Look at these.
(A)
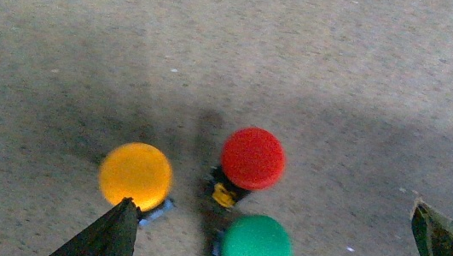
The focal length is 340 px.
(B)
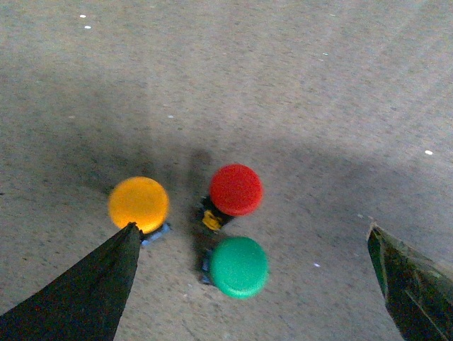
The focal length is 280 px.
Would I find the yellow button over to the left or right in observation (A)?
Left
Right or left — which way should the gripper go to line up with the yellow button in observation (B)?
Left
